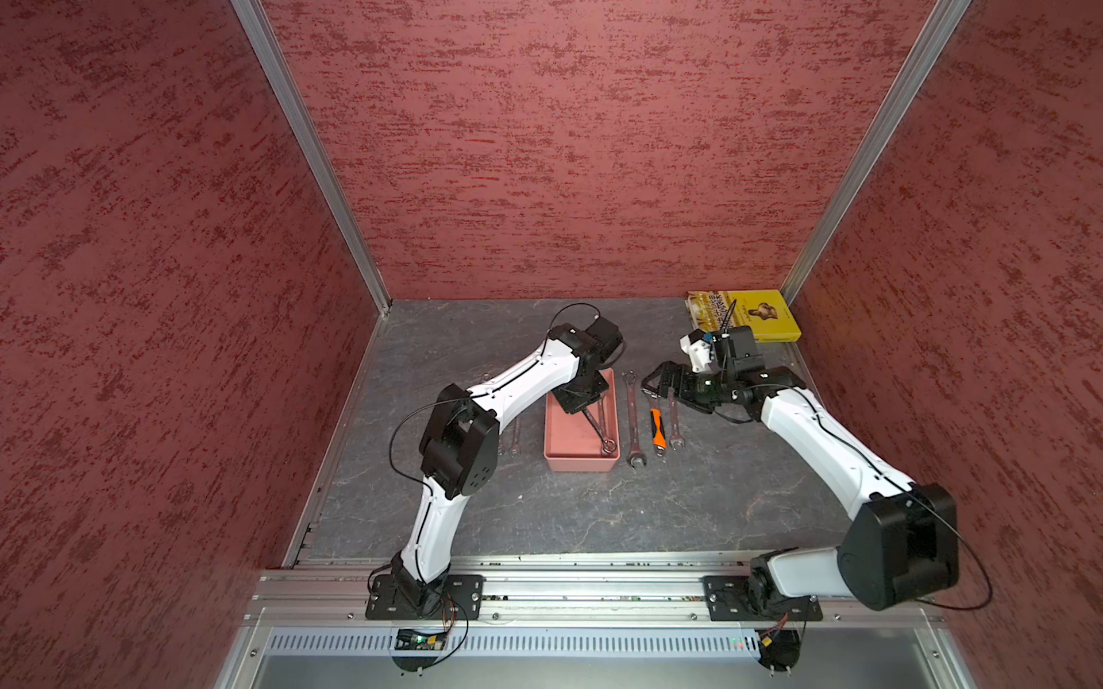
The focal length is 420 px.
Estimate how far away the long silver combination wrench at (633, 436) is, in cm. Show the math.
Actual size ≈ 15.3 cm
Opposite edges: (628, 405), (638, 468)
Apparent size = √((638 - 628)² + (468 - 405)²) = 64 px
Distance = focal length · actual size / apparent size = 420 · 15.3 / 64 = 100.4 cm
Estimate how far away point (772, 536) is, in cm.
83.3
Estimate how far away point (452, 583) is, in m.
0.765
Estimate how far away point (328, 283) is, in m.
0.988
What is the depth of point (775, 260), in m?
1.156
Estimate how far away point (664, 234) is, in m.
1.087
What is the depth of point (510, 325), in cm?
118.2
